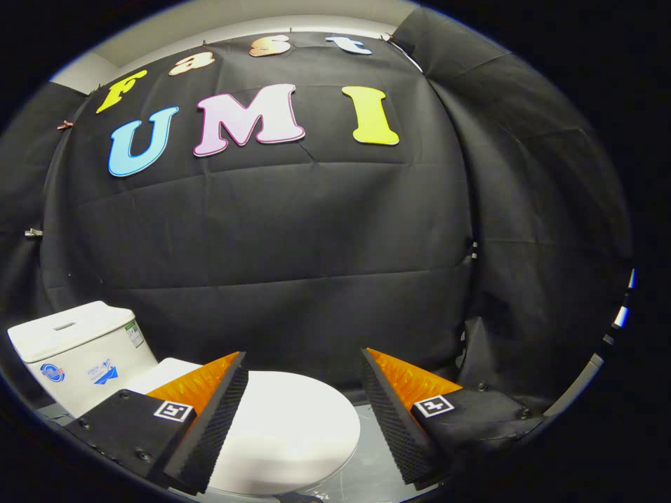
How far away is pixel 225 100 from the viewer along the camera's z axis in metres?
0.53

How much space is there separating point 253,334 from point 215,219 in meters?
0.44

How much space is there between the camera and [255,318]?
2.126 feet

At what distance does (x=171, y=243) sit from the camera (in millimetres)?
564

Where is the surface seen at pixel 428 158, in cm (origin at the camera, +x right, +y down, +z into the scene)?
(34.6, -37.9, 69.6)

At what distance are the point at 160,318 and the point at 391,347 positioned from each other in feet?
2.80

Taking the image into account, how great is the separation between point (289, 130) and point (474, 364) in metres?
1.20

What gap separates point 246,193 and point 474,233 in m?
0.83

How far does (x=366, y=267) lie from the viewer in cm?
69.6

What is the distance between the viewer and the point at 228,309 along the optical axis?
24.70 inches

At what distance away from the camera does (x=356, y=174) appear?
0.65m

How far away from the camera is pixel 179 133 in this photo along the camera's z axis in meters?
0.51

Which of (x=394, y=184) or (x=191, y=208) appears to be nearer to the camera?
(x=191, y=208)

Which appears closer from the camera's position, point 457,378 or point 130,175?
point 130,175

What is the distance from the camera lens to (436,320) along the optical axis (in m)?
0.79

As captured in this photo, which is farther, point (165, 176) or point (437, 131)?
point (437, 131)

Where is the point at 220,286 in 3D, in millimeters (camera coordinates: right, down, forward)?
(-347, 123, 614)
